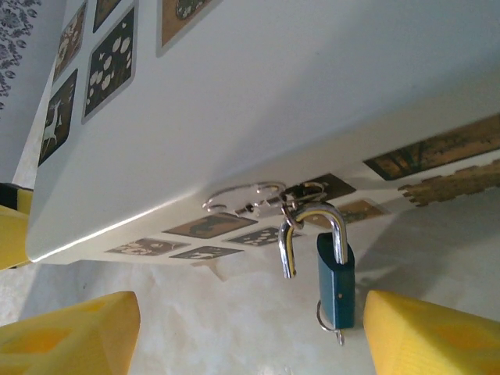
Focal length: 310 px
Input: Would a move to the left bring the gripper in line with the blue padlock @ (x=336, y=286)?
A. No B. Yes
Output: A
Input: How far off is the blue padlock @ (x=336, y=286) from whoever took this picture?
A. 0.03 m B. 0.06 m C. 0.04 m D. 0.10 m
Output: D
